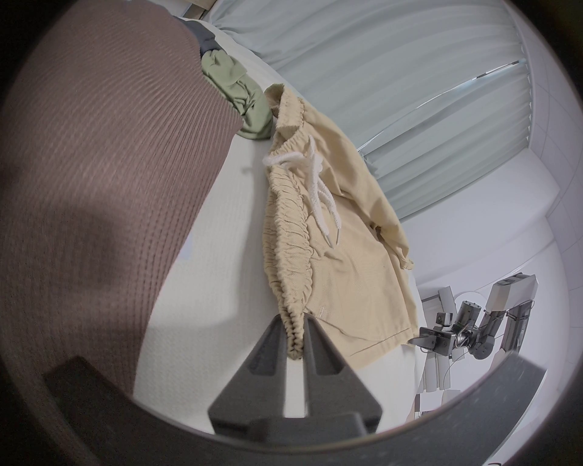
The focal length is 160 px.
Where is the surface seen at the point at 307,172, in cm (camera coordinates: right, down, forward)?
(1.3, -5.2, 12.8)

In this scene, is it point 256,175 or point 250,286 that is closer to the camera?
point 250,286

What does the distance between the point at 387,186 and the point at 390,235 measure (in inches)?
63.95

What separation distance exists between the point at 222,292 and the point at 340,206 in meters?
0.156

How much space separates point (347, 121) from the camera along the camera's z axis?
0.984 metres

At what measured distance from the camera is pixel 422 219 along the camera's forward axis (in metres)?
1.699

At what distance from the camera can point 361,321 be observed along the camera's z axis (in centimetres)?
14.2

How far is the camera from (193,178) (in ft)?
0.226

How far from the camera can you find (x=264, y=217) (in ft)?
0.359

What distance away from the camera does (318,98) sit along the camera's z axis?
0.852 m

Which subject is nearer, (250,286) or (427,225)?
(250,286)

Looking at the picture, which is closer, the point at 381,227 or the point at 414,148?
the point at 381,227

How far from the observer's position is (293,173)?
5.01 inches

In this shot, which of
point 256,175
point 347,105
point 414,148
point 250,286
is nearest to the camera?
point 250,286

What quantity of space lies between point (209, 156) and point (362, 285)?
0.184 metres

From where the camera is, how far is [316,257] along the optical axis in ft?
0.384

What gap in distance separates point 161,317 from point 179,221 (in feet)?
0.142

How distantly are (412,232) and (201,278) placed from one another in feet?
7.762

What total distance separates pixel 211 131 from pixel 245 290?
102mm

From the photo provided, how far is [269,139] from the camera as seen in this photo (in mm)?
177

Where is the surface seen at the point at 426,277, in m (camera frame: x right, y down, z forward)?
(1.775, 0.574, 1.626)

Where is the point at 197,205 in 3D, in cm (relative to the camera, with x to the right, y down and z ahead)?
(-4.8, -1.4, 7.3)

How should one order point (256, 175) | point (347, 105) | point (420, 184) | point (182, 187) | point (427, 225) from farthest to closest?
point (427, 225)
point (420, 184)
point (347, 105)
point (256, 175)
point (182, 187)
